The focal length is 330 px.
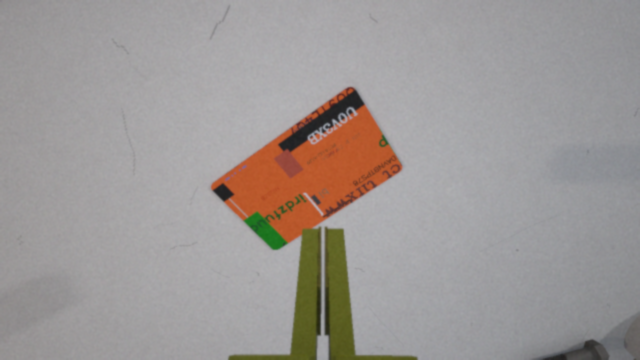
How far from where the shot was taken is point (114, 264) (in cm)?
17.7

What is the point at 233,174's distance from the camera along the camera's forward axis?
0.161m

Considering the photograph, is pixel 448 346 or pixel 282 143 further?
pixel 448 346

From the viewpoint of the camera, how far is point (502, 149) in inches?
6.94

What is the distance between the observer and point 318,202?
17.5 centimetres

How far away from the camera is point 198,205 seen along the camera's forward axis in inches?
6.59

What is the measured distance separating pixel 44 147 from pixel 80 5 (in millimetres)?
64

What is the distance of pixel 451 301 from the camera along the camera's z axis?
0.747ft

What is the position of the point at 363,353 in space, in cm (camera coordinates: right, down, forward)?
(3.2, 12.8, 24.1)

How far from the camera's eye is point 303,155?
0.162m

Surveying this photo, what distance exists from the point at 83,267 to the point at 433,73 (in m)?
0.206

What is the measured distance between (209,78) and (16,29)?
7.1 cm

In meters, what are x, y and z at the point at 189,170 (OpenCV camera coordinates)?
(-0.063, -0.005, 0.158)

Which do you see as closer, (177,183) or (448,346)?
(177,183)

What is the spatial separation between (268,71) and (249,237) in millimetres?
90

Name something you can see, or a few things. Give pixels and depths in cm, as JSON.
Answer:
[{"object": "card", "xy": [310, 171], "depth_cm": 16.6}]

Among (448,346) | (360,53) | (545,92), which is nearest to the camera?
(360,53)

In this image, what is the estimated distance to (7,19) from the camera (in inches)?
4.79
